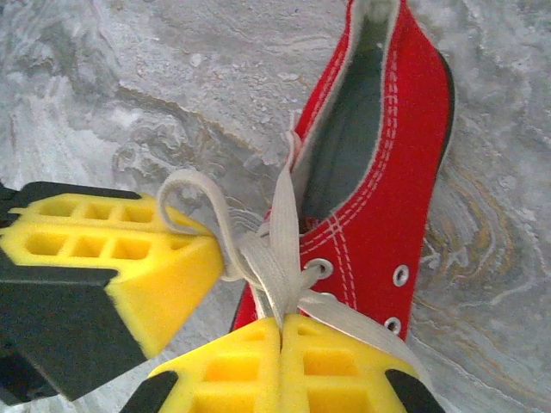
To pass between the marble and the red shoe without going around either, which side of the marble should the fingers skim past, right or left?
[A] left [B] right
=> [B] right
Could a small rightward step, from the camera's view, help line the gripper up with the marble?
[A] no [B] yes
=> [A] no
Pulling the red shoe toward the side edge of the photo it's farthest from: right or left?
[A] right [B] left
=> [B] left
